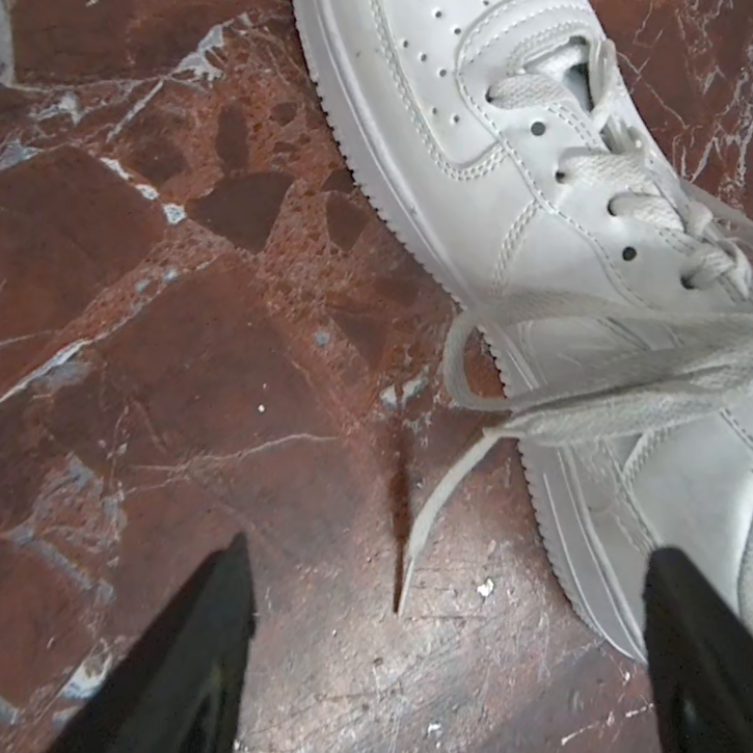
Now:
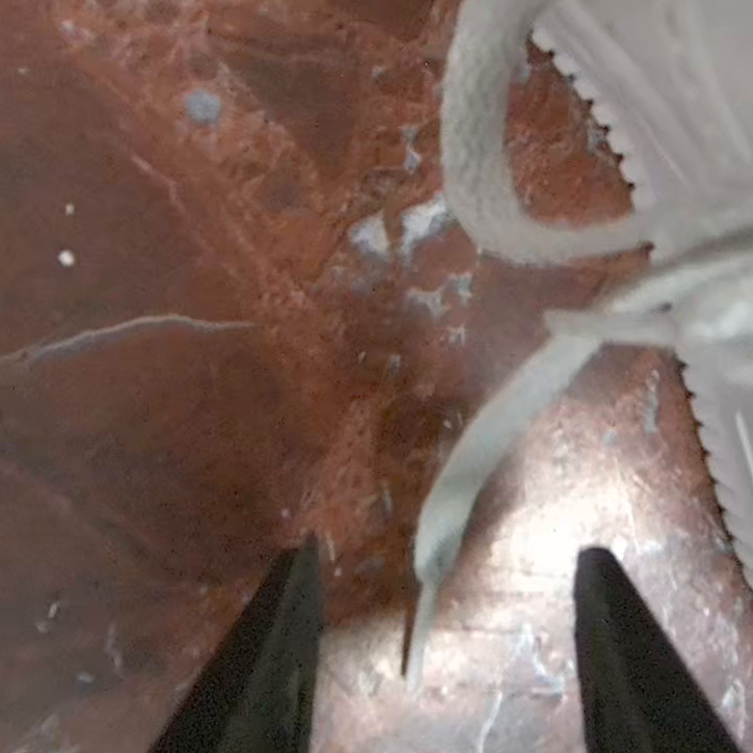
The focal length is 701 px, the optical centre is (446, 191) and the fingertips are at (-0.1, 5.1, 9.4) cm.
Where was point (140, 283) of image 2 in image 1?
[291, 419]
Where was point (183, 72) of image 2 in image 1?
[314, 322]
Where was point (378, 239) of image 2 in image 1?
[392, 397]
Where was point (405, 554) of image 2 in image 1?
[400, 548]
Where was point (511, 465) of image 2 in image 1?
[449, 503]
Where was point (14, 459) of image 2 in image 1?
[232, 505]
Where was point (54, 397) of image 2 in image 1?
[251, 474]
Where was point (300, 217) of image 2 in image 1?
[359, 387]
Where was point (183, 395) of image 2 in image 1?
[306, 472]
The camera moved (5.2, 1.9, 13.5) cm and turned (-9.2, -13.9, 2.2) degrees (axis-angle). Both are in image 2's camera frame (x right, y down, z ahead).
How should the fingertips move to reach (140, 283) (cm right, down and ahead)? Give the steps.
Same point in image 1: (291, 419)
Lens distortion: small
Corrected for the turn = (291, 419) rotated by (9.2, 13.9, -2.2) degrees = (473, 298)
Shift in x = 473 - 140 = 333 px
Pixels from centre = 473 - 446 = 27 px
Depth = (focal length · move right - pixels from centre · move ahead) / shift = (701 · 5.2 - 27 · 13.5) / 333 = (3645.2 - 364.5) / 333 = 3280.7 / 333 = 9.9 cm
Right of the camera = (x - centre x) · depth / focal length = (140 - 446) · 9.9 / 701 = -4.3 cm
Down from the camera = (y - centre y) · depth / focal length = (283 - 191) · 9.9 / 701 = 1.3 cm
Offset = (right, down, depth) - fingertips = (-4.3, 1.3, 9.9) - (-0.1, 5.1, 9.4) = (-4.2, -3.8, 0.5) cm
Would closing now pinch that exact spot? no
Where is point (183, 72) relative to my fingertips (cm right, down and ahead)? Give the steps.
Same point in image 1: (314, 322)
Lens distortion: small
Corrected for the turn = (314, 322) rotated by (9.2, 13.9, -2.2) degrees = (490, 208)
Shift in x = 490 - 183 = 307 px
Pixels from centre = 490 - 446 = 44 px
Depth = (focal length · move right - pixels from centre · move ahead) / shift = (701 · 5.2 - 44 · 13.5) / 307 = (3645.2 - 594) / 307 = 3051.2 / 307 = 9.9 cm
Right of the camera = (x - centre x) · depth / focal length = (183 - 446) · 9.9 / 701 = -3.7 cm
Down from the camera = (y - centre y) · depth / focal length = (72 - 191) · 9.9 / 701 = -1.7 cm
Offset = (right, down, depth) - fingertips = (-3.7, -1.7, 9.9) - (-0.1, 5.1, 9.4) = (-3.6, -6.8, 0.5) cm
Would closing now pinch that exact spot? no
